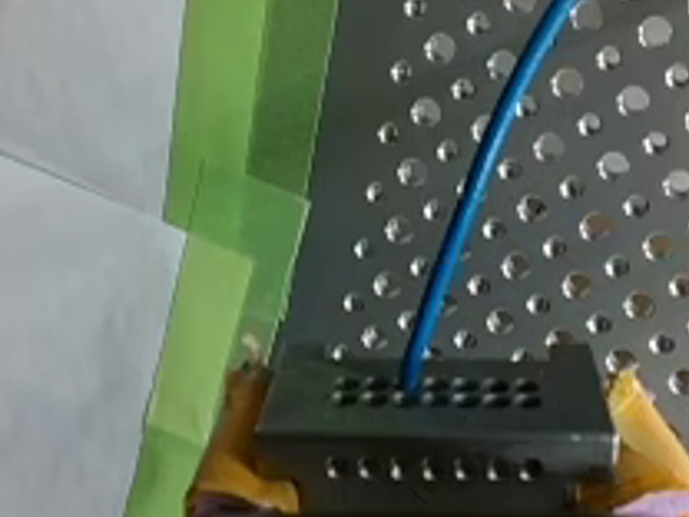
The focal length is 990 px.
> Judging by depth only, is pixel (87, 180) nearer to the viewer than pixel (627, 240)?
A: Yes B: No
B
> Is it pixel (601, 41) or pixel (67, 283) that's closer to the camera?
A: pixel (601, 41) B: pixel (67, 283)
A
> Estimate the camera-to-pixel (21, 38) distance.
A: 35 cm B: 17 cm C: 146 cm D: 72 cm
A
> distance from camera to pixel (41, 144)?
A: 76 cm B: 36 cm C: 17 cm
B
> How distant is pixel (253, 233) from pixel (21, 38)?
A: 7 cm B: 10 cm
B
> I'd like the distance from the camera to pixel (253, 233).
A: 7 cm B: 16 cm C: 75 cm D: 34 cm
D
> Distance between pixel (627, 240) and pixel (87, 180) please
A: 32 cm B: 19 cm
B
